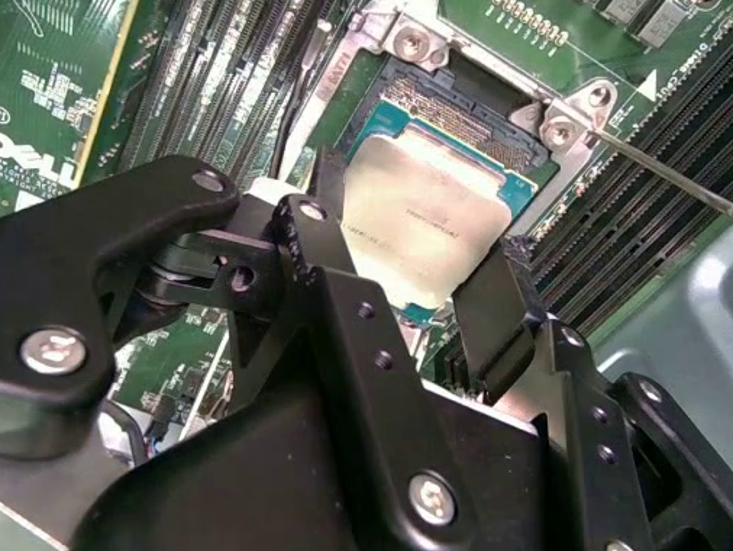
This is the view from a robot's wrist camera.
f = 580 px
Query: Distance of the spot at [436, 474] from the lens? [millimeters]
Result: 65 millimeters
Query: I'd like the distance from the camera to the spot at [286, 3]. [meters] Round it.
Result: 0.14 meters
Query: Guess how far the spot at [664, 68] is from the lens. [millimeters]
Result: 144 millimeters
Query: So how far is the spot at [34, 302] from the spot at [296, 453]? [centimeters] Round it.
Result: 3 centimeters
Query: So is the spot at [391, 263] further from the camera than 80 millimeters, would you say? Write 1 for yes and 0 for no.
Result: 1
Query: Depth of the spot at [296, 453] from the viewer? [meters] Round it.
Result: 0.07 meters
